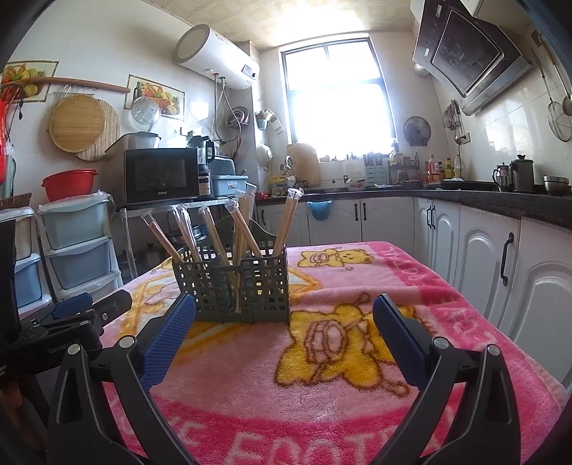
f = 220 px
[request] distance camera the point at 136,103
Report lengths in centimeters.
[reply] ~102.6 cm
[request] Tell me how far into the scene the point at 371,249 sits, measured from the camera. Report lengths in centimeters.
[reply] ~65.4 cm
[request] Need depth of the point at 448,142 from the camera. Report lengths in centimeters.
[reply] ~151.0 cm
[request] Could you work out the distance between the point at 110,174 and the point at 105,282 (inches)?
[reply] ~21.7 in
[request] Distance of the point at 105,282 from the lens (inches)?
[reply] ~26.6 in
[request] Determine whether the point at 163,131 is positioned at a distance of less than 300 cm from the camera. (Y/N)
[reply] Y
